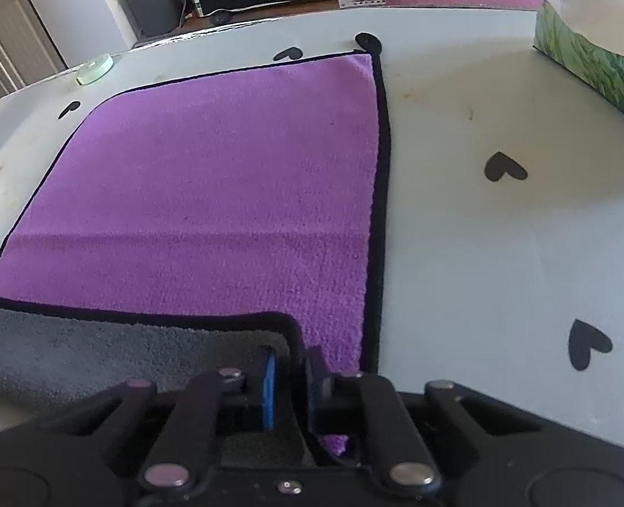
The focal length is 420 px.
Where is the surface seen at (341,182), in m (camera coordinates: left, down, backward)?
(-0.017, -0.041, -0.241)

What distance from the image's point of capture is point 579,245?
0.190 meters

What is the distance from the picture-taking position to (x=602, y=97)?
25.3 centimetres

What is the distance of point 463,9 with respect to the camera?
0.363 meters

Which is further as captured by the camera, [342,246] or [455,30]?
[455,30]

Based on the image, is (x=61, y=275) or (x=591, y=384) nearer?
(x=591, y=384)

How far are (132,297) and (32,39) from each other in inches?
91.79

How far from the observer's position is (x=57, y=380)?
0.165m

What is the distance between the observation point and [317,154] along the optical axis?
25.9 cm

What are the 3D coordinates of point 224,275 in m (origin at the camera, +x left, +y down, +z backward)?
(0.046, 0.012, -0.217)

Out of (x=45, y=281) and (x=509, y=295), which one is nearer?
(x=509, y=295)

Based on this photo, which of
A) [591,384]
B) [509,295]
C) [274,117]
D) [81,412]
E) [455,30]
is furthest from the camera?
[455,30]

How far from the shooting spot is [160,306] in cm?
21.4

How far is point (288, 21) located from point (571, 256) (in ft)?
1.205

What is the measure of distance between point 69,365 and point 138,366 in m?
0.044

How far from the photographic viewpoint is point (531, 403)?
0.153 meters

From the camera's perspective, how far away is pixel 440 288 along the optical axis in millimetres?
194

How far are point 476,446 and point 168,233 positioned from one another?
21.9 cm

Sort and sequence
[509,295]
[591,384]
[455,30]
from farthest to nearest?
[455,30], [509,295], [591,384]

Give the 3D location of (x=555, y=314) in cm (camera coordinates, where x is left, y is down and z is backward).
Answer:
(-11.6, 2.9, -17.3)

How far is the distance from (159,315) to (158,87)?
258 mm

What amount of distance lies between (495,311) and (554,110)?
0.565 feet

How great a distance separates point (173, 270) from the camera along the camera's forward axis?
0.226 m
